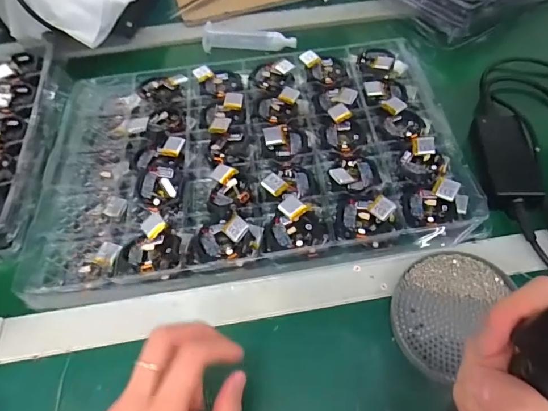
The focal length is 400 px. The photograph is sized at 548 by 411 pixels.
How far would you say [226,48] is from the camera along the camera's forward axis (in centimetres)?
62.1

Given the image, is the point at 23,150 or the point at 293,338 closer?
the point at 293,338

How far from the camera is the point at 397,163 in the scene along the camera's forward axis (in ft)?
1.40

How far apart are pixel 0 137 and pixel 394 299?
482 mm

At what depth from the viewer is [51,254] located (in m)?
0.42

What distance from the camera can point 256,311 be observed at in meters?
0.37

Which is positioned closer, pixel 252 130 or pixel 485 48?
pixel 252 130

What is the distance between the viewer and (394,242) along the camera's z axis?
388 mm

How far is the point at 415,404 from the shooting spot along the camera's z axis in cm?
30.7

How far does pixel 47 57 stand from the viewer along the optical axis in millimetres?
584

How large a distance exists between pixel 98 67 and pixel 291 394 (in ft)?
1.80

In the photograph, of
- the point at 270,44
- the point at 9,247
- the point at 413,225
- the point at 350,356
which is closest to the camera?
the point at 350,356

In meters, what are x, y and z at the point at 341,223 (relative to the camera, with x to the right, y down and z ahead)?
(0.068, 0.018, 0.396)

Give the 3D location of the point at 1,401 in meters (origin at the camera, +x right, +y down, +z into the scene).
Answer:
(-0.221, 0.161, 0.364)

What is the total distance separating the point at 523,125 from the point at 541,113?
91 mm

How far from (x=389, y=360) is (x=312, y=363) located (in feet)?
0.21

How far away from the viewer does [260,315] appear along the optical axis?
1.196 ft

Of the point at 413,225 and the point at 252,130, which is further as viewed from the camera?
the point at 252,130

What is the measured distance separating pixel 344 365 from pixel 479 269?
149 millimetres

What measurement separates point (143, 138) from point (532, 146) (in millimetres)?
441

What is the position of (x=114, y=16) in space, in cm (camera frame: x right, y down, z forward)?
(-21.8, -26.5, 60.2)

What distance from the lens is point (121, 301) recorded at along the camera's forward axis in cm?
39.7

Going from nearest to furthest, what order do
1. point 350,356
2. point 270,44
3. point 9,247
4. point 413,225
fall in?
1. point 350,356
2. point 413,225
3. point 9,247
4. point 270,44
